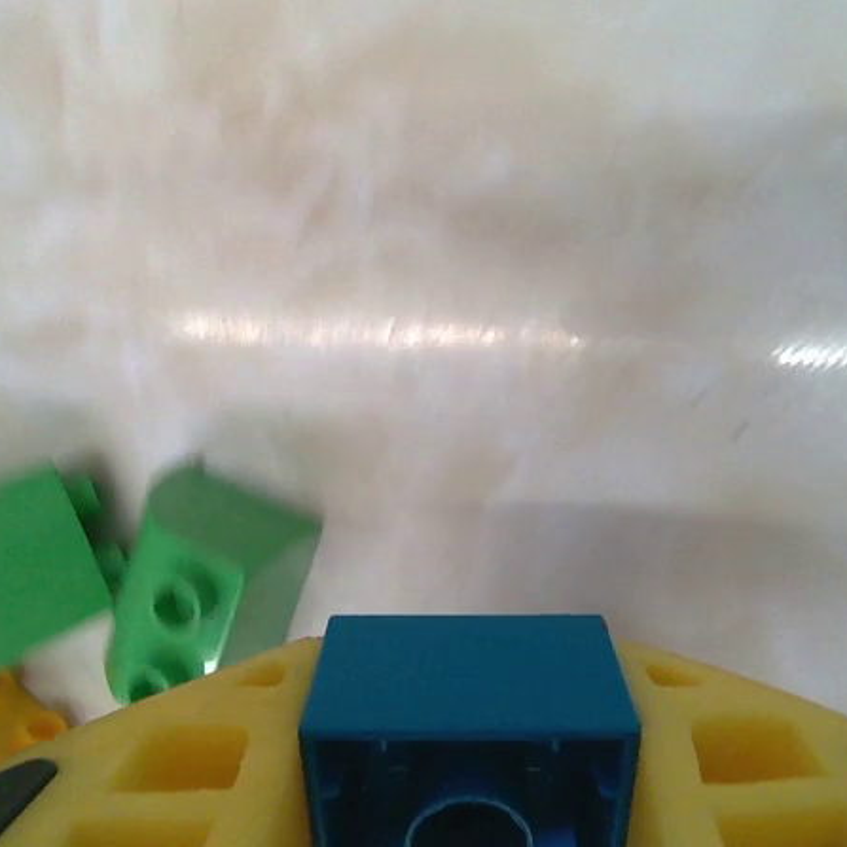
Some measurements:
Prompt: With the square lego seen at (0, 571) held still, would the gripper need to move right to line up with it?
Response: No

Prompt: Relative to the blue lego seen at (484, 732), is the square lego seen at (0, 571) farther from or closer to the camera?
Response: Farther

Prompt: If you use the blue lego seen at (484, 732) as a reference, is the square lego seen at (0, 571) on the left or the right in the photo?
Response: Left

